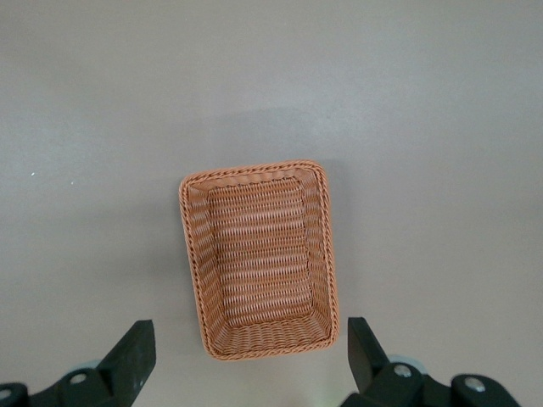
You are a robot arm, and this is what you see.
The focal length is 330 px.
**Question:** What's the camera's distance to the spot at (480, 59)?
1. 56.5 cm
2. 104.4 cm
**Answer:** 1

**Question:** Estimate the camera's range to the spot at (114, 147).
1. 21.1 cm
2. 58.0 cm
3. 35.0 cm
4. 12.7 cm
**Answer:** 2

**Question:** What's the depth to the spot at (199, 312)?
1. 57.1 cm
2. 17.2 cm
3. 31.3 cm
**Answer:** 1

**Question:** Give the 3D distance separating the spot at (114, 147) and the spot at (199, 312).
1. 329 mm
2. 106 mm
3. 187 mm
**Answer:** 1

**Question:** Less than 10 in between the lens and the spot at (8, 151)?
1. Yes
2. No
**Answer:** 2

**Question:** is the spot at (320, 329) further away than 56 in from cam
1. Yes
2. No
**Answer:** 2

